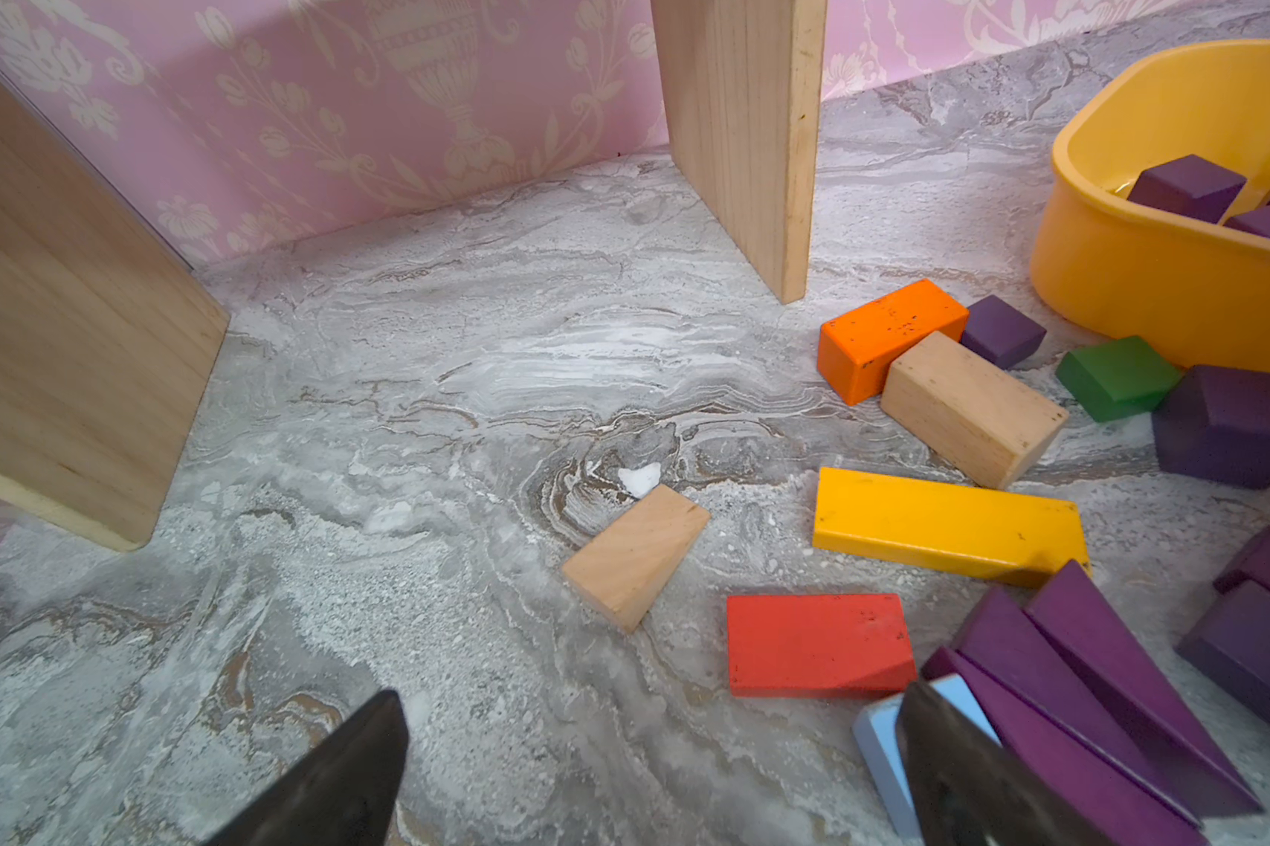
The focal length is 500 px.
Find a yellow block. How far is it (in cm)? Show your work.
Pixel: (943, 527)
Edge pixels: (947, 570), (959, 485)
Size in pixels = sqrt((959 - 947)^2 + (570 - 485)^2) = 86 px
True size ≈ 3.1 cm
Depth = focal length * true size / size in pixels = 500 * 3.1 / 86 = 18.0 cm
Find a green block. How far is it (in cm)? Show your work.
Pixel: (1117, 378)
Edge pixels: (1111, 341), (1129, 415)
Size in pixels = sqrt((1129 - 1111)^2 + (415 - 341)^2) = 76 px
True size ≈ 3.2 cm
Depth = focal length * true size / size in pixels = 500 * 3.2 / 76 = 21.1 cm
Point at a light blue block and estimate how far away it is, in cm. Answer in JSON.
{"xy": [874, 728], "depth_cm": 14.2}
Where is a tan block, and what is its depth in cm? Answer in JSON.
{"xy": [964, 406], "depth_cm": 19.8}
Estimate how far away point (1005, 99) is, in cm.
37.9
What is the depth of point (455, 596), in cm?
22.2
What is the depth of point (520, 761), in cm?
18.0
